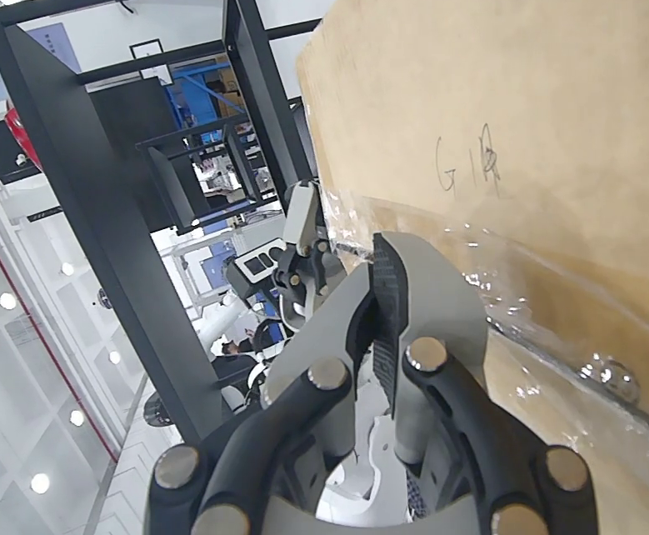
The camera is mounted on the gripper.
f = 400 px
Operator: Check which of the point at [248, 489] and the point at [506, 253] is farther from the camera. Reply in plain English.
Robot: The point at [506, 253] is the more distant one.
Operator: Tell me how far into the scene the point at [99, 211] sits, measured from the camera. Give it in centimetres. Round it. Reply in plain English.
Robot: Roughly 69 centimetres from the viewpoint.
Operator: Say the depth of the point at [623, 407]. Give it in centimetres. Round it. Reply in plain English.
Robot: About 8 centimetres.
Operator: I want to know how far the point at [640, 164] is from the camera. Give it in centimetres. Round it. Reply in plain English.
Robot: Close to 5 centimetres.
